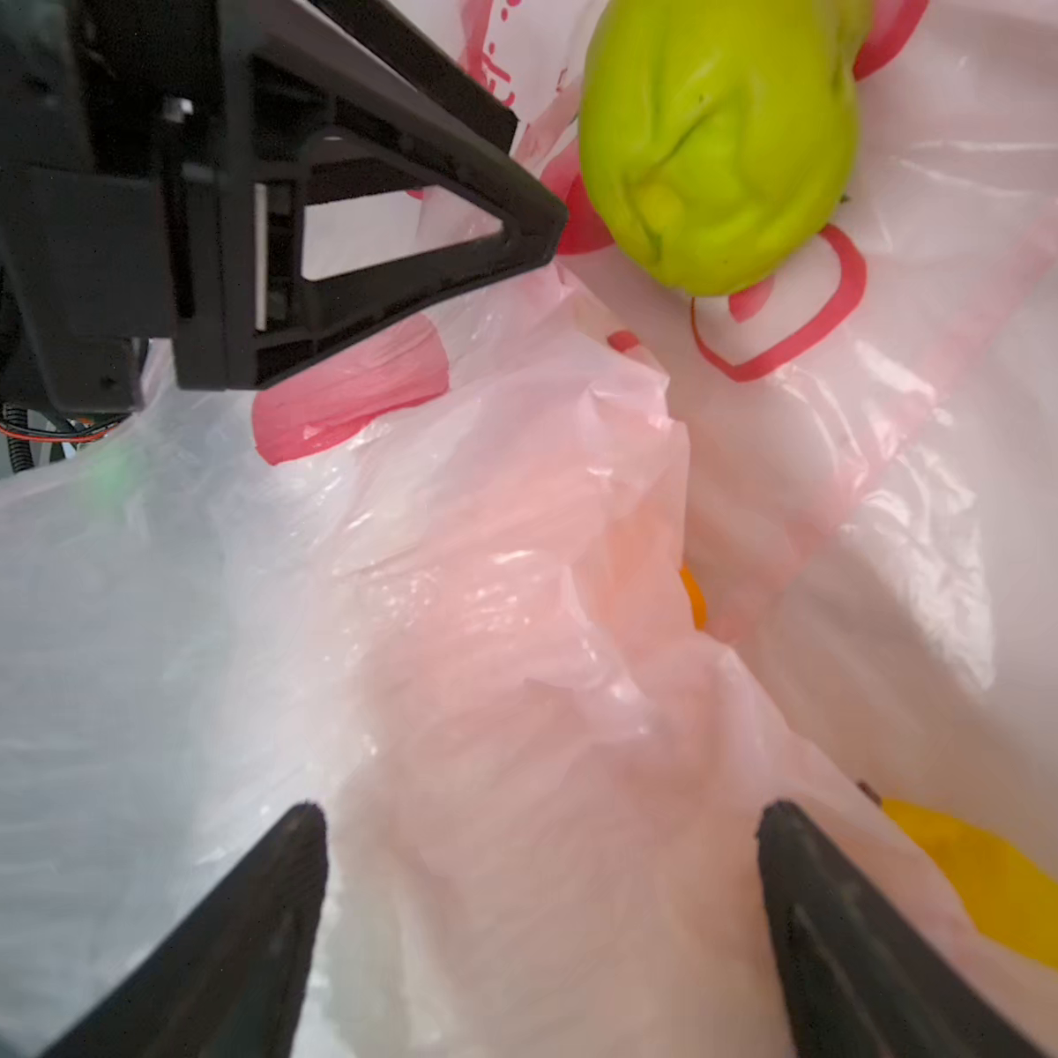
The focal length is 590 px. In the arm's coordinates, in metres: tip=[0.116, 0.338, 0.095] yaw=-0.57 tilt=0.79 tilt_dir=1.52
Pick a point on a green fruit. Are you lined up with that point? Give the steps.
Green fruit: at (719, 146)
Spot straight below the gripper: (663, 743)
Offset right in the image ≈ 0.033 m
Offset up in the image ≈ 0.129 m
Image right, in the arm's axes = (cos(yaw), sin(yaw)) = (cos(-0.57), sin(-0.57)) = (0.842, -0.540)
Image up, in the arm's axes = (-sin(yaw), cos(yaw)) = (0.540, 0.842)
Move = offset right × image right + offset up × image up = 0.033 × (0.842, -0.540) + 0.129 × (0.540, 0.842) = (0.097, 0.091) m
Goal = tip + move = (0.116, 0.338) + (0.097, 0.091) = (0.213, 0.429) m
Length of the move = √(0.097² + 0.091²) = 0.133 m
Lined up (within 0.02 m)? 0.133 ≥ 0.02, so no
